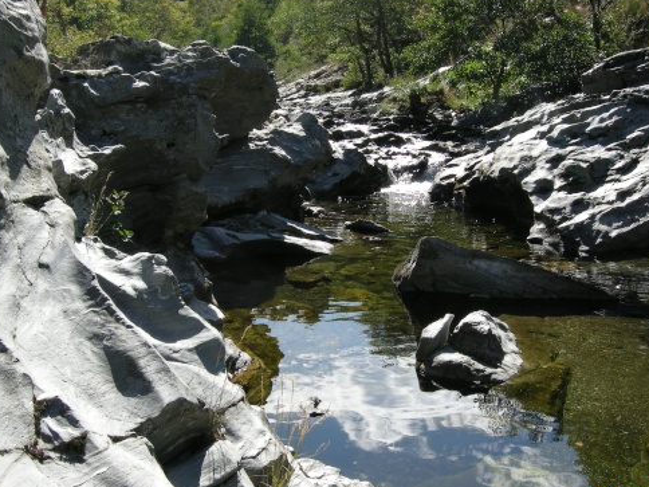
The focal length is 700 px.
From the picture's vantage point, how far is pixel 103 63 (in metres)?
10.9

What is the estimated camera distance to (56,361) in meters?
3.93

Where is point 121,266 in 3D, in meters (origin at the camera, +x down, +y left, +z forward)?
(0.17, 1.52, 5.31)

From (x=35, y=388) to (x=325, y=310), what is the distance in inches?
260

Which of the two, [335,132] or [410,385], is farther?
[335,132]

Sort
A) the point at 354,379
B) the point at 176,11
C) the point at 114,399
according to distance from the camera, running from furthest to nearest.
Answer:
the point at 176,11 → the point at 354,379 → the point at 114,399

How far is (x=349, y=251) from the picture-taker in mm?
13444

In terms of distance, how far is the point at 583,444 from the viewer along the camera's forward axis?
576cm

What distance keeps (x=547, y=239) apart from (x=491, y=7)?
17.4 m

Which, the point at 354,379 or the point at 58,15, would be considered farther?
the point at 58,15

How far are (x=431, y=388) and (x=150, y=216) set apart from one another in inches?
204

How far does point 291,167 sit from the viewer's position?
15.0 m

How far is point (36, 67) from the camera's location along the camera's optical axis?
6.29 m

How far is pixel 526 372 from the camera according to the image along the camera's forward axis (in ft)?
23.6

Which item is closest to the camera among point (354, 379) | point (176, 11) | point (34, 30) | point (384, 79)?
point (34, 30)

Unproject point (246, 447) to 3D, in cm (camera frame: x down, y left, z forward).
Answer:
(127, 49, 436)

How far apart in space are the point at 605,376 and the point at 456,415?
1.77 meters

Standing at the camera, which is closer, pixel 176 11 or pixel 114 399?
pixel 114 399

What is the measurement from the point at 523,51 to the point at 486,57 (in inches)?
74.3

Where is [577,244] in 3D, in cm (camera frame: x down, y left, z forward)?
(2, -444, 1214)

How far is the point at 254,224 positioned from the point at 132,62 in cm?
411

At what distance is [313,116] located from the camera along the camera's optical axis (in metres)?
16.8

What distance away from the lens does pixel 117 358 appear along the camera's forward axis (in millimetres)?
4106
